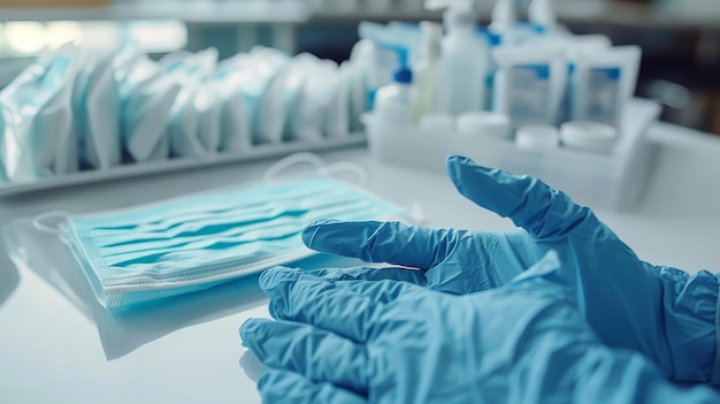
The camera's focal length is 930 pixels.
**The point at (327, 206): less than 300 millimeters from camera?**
nope

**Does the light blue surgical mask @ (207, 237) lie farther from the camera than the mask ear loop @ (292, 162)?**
nope

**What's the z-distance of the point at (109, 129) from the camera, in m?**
approx. 0.542 meters

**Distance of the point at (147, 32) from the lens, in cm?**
approx. 68.8 centimeters

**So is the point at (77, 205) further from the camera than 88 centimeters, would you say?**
nope

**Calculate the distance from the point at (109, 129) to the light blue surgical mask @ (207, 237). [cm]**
approx. 11.7 centimeters

